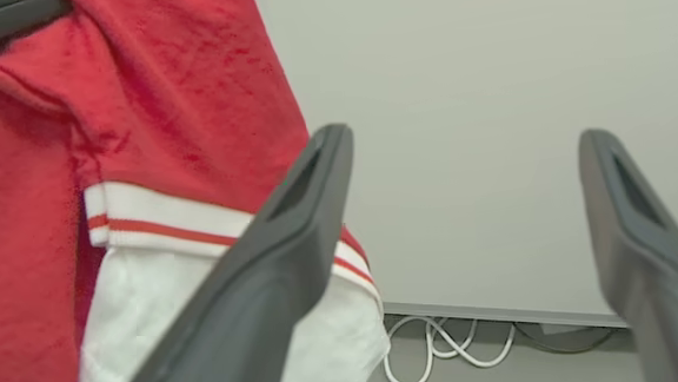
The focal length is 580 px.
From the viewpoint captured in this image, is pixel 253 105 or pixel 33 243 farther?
pixel 253 105

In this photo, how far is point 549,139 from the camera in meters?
0.714

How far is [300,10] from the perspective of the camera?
2.509 ft

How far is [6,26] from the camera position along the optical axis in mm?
188

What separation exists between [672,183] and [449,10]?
0.365 metres

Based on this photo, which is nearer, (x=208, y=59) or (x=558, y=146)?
(x=208, y=59)

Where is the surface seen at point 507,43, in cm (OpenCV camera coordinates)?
(20.6, -18.3, 68.0)

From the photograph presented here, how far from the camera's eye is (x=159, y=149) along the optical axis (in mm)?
200

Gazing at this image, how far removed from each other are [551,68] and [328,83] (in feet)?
0.987

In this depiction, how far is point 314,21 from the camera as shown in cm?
76.5

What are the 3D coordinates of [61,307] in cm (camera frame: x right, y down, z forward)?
(-7.5, 3.1, 18.3)

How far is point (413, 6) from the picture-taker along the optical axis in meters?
0.705

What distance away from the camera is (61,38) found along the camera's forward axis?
0.638 ft

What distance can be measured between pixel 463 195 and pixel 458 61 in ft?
0.623

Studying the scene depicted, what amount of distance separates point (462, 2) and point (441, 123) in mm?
163

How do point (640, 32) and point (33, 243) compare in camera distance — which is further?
point (640, 32)

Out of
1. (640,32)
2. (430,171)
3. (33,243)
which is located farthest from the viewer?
(430,171)

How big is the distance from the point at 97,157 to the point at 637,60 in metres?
0.629

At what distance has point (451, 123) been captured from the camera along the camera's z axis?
2.476ft

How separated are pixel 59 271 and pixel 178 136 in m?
0.051

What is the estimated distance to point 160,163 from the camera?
198 millimetres

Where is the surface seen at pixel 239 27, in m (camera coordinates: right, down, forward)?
(-0.035, -0.059, 0.214)

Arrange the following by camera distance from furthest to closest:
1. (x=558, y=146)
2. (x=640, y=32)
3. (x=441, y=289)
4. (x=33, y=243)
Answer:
(x=441, y=289) → (x=558, y=146) → (x=640, y=32) → (x=33, y=243)
